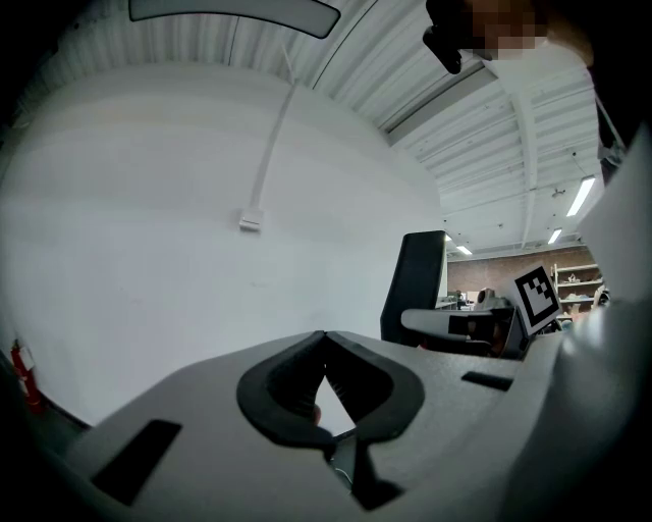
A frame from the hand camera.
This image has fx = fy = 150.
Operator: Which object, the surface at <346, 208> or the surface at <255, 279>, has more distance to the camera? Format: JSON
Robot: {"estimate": "surface at <346, 208>"}
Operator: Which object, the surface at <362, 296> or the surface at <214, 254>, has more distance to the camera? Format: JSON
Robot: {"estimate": "surface at <362, 296>"}
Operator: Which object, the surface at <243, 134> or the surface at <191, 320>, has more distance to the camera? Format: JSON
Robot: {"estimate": "surface at <243, 134>"}
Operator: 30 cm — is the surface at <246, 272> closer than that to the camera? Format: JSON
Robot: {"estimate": false}
